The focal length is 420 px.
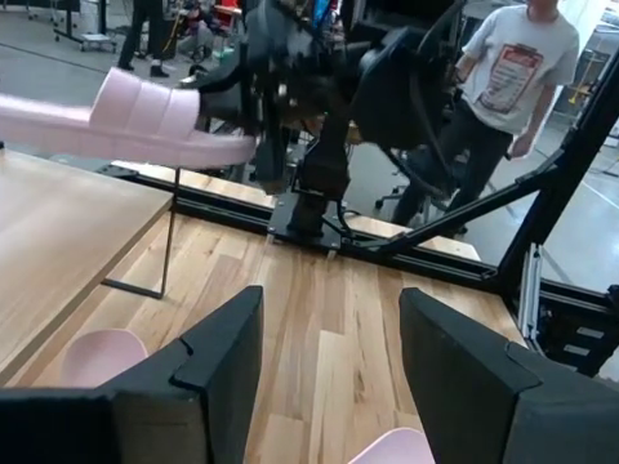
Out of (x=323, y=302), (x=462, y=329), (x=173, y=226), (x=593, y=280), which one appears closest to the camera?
(x=462, y=329)

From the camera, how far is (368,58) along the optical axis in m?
0.31

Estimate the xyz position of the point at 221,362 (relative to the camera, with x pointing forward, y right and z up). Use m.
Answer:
(0.067, -0.014, -0.021)

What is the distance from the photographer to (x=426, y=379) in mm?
88

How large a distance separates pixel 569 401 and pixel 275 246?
2.194 ft

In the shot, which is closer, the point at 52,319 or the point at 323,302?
the point at 52,319

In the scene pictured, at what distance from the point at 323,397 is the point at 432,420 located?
39.6 centimetres

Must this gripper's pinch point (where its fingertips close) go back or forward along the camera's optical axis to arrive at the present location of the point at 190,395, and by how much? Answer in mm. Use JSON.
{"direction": "back", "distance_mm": 54}

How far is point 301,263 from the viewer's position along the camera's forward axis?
68.8 cm

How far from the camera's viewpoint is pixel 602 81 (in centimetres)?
58.2

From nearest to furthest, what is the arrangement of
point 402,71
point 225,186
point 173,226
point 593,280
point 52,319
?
point 52,319 → point 402,71 → point 173,226 → point 225,186 → point 593,280

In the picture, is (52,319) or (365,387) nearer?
(52,319)

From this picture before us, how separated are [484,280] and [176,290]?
1.729ft

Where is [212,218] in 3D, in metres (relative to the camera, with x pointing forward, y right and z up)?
(0.735, -0.172, 0.024)

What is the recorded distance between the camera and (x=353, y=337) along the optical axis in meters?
0.56

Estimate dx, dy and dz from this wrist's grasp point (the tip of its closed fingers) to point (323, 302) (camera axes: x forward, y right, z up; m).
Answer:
(0.499, 0.012, -0.082)

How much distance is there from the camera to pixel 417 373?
9.2 centimetres

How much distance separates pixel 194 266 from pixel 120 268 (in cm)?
10.0

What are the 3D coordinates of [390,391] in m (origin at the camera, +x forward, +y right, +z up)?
(0.489, 0.094, -0.187)

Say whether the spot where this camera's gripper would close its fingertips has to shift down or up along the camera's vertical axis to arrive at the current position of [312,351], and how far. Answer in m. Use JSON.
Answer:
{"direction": "down", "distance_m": 0.127}

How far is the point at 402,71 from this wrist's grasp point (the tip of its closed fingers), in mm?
249

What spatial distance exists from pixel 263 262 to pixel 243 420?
0.58 meters

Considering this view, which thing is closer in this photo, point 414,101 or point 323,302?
point 414,101

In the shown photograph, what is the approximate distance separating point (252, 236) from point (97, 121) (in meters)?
0.46

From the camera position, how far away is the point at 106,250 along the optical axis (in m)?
0.34

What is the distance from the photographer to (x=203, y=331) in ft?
0.25

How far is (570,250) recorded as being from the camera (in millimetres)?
3198
